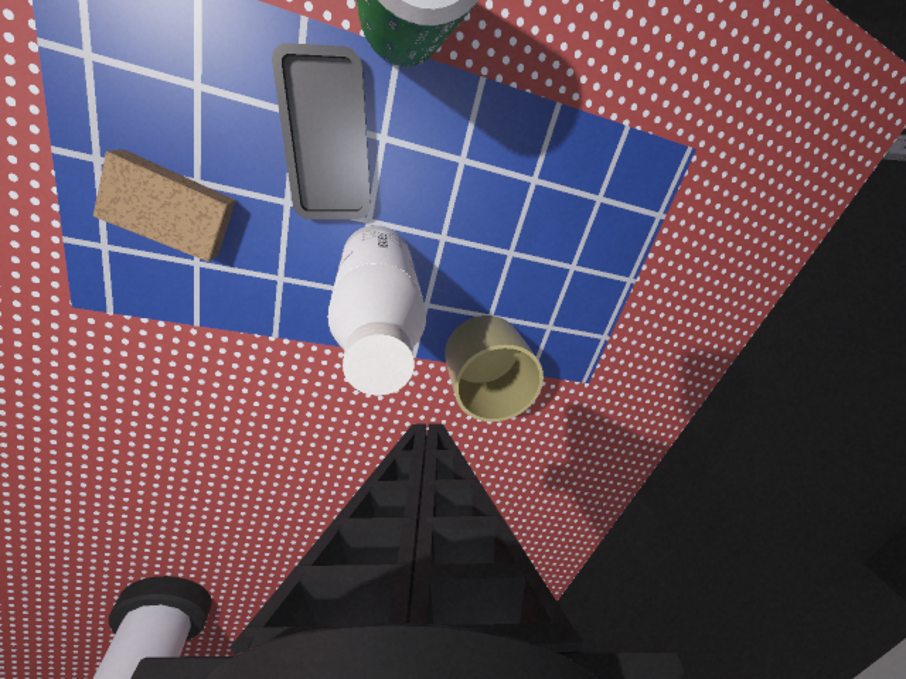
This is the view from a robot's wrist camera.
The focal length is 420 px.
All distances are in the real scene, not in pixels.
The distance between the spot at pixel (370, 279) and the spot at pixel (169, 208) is 15.7 cm.
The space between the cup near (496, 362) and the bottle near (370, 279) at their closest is 6.2 cm.
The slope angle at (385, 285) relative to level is 69°.
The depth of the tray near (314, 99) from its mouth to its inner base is 0.8 cm.
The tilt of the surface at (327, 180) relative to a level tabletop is 0°.
